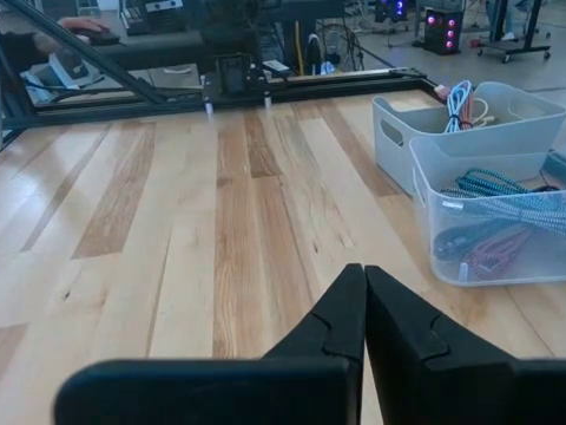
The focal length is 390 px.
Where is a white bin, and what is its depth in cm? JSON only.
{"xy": [521, 133], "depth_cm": 40.9}
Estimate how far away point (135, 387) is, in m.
0.04
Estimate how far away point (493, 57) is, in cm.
414.5
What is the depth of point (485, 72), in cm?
366.2
